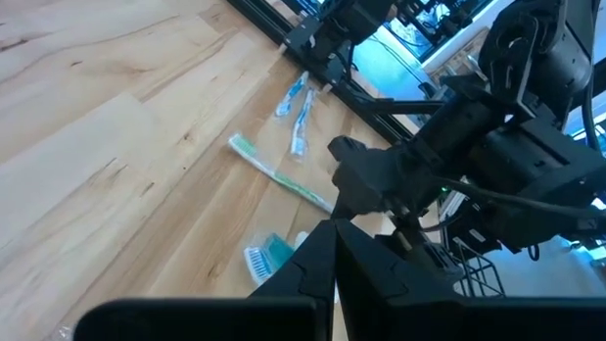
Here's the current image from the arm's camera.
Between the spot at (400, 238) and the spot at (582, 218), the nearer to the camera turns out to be the spot at (582, 218).
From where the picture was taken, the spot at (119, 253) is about 9 inches away.
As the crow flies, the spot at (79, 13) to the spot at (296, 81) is 12 inches.
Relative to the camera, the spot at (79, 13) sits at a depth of 13 inches.
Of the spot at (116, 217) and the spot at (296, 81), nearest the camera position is the spot at (116, 217).
